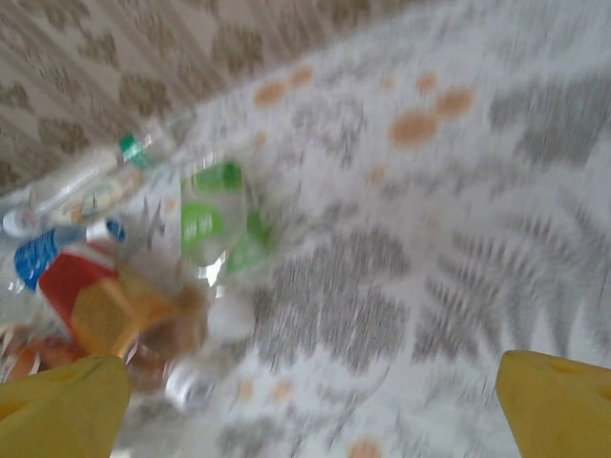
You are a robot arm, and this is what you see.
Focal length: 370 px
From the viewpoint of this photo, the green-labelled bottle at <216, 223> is 0.27 meters away.
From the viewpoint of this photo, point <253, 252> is 0.29 meters away.
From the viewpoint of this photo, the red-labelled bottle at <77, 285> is 0.29 meters away.
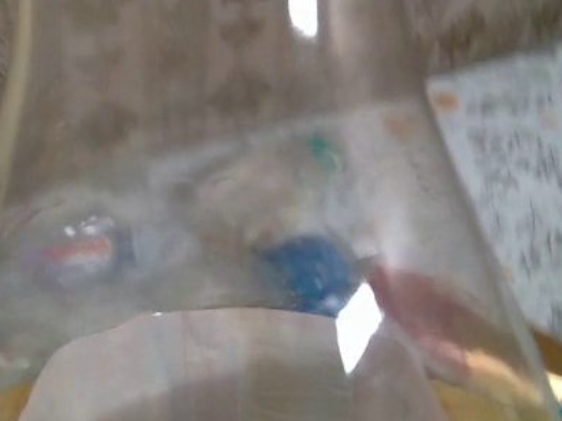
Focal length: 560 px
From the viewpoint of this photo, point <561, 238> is 0.50 meters away.
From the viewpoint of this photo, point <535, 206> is 0.52 meters away.
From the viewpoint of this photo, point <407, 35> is 0.61 meters away.
